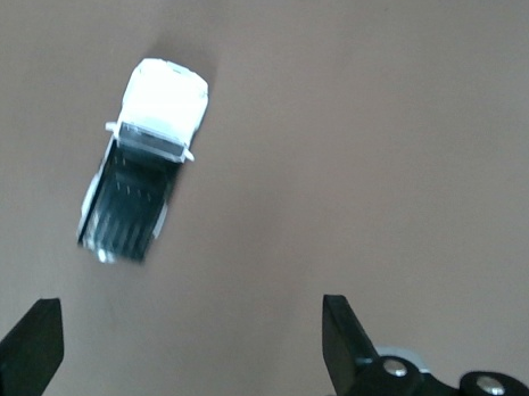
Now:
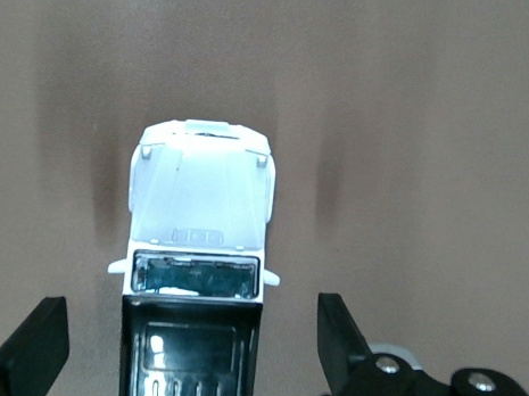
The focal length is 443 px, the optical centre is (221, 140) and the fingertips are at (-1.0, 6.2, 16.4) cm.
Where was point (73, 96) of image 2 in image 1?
[105, 29]
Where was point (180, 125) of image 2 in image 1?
[163, 63]
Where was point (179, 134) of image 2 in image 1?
[161, 68]
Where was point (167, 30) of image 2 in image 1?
[170, 9]
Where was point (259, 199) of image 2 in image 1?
[195, 114]
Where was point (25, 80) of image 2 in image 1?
[79, 13]
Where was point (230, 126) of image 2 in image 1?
[189, 72]
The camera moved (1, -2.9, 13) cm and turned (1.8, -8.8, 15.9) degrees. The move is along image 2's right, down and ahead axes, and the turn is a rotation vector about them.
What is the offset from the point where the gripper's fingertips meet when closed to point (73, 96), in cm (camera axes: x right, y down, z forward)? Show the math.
Same point in image 1: (105, 29)
Lens distortion: small
With the camera's turn undone = (105, 29) rotated by (-1.8, 8.8, -15.9) degrees = (152, 72)
Parallax in x = 152 - 73 = 79 px
Pixels from centre = 152 - 221 = -69 px
Depth = (focal length * move right - pixels from centre * move ahead) / parallax = (443 * 1 - (-69) * 13) / 79 = (443 - (-897)) / 79 = 1340 / 79 = 17.0 cm
Right of the camera = (x - centre x) * depth / focal length = (73 - 221) * 17.0 / 443 = -5.7 cm
Down from the camera = (y - centre y) * depth / focal length = (96 - 140) * 17.0 / 443 = -1.7 cm
Offset = (right, down, depth) - fingertips = (-5.7, -1.7, 17.0) - (-1.0, 6.2, 16.4) = (-4.7, -7.9, 0.6) cm
If I closed now, would that point be between the fingertips? no
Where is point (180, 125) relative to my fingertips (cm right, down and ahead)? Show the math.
Same point in image 1: (163, 63)
Lens distortion: small
With the camera's turn undone = (163, 63) rotated by (-1.8, 8.8, -15.9) degrees = (214, 87)
Parallax in y = 87 - 125 = -38 px
Pixels from centre = 87 - 140 = -53 px
Depth = (focal length * move down - pixels from centre * move ahead) / parallax = (443 * (-2.9) - (-53) * 13) / (-38) = (-1284.7 - (-689)) / (-38) = -595.7 / (-38) = 15.7 cm
Right of the camera = (x - centre x) * depth / focal length = (180 - 221) * 15.7 / 443 = -1.5 cm
Down from the camera = (y - centre y) * depth / focal length = (125 - 140) * 15.7 / 443 = -0.5 cm
Offset = (right, down, depth) - fingertips = (-1.5, -0.5, 15.7) - (-1.0, 6.2, 16.4) = (-0.5, -6.7, -0.7) cm
If I closed now, would that point be between the fingertips? no
